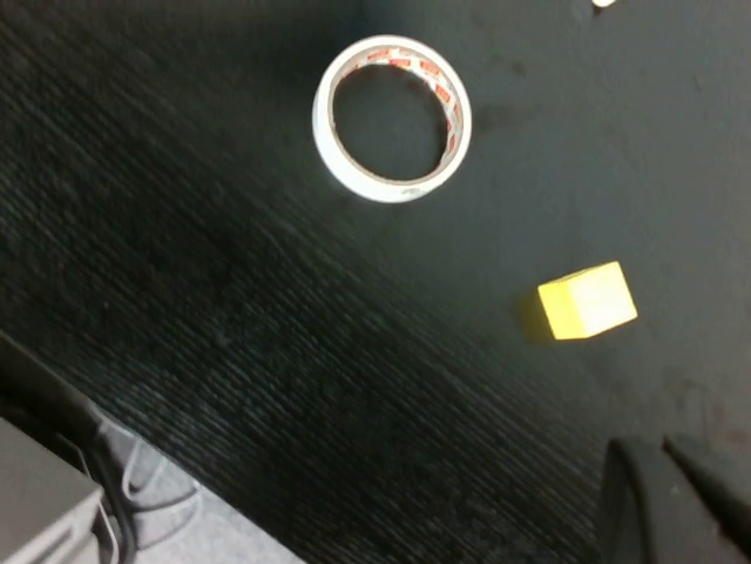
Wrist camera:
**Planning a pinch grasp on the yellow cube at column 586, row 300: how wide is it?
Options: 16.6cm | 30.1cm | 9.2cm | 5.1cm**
5.1cm

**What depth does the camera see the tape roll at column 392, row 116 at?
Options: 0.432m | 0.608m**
0.432m

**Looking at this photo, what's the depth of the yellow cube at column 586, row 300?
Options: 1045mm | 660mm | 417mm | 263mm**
417mm

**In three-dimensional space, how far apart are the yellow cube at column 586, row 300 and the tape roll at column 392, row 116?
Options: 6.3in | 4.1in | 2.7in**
6.3in

